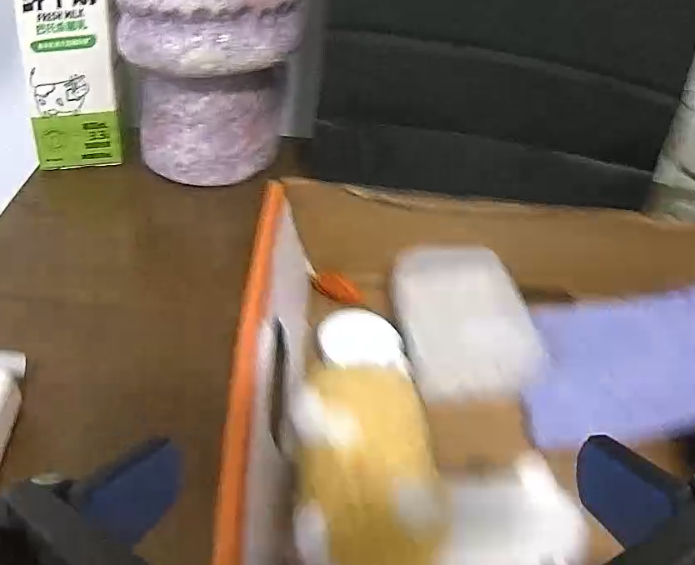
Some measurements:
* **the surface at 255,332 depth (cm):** 26
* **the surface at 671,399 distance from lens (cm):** 30
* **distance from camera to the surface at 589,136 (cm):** 41
